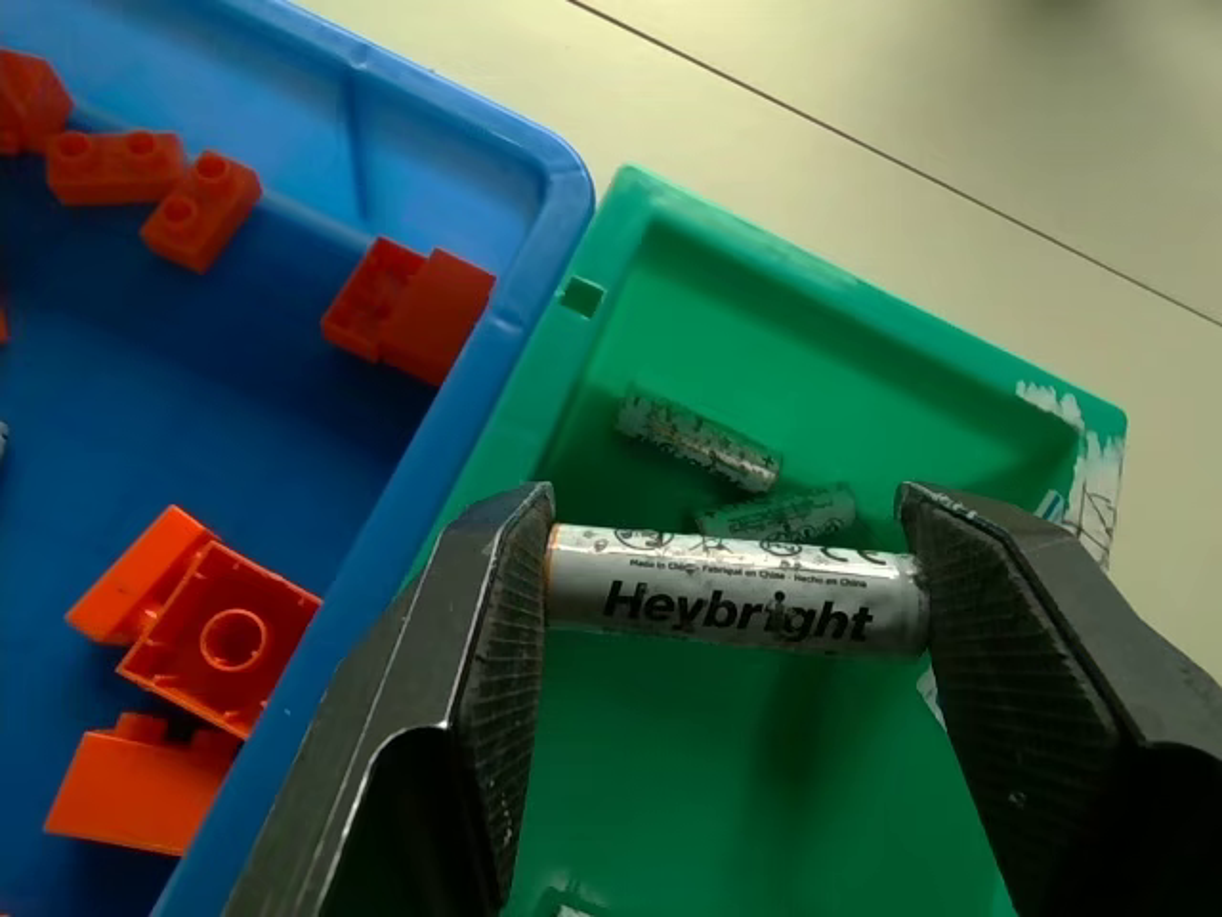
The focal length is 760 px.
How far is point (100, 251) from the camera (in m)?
0.196
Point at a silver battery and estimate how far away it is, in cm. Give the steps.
Location: (734, 591)
Opposite edges: (548, 576), (929, 609)
Span in the image = sqrt((929 - 548)^2 + (609 - 576)^2) = 382 px
Physical span ≈ 4.7 cm
Distance = focal length * physical span / span in the image = 760 * 4.7 / 382 = 9.4 cm
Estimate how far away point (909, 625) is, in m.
0.092
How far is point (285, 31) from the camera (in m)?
0.152
